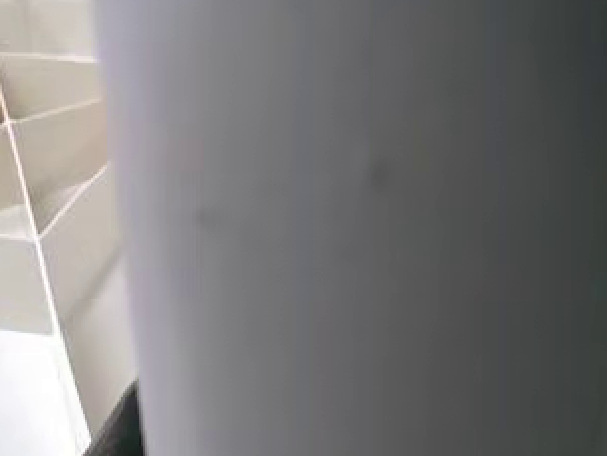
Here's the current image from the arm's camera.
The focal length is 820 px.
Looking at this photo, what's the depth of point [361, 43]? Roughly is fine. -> ~4 cm.
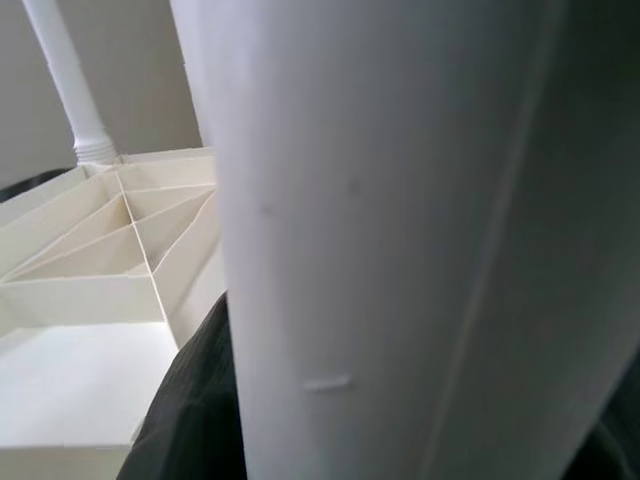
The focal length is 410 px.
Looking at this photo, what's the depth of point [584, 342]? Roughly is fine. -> ~5 cm.
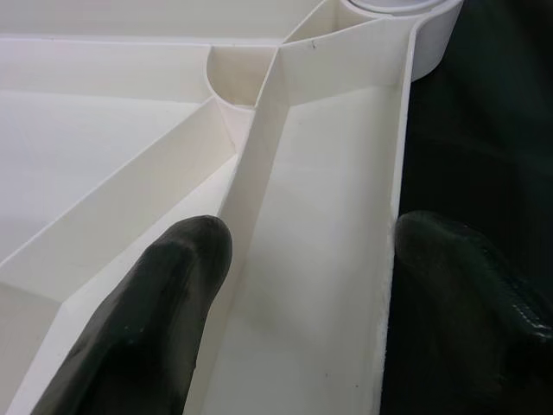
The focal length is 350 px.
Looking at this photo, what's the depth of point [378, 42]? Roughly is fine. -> ~17 cm.
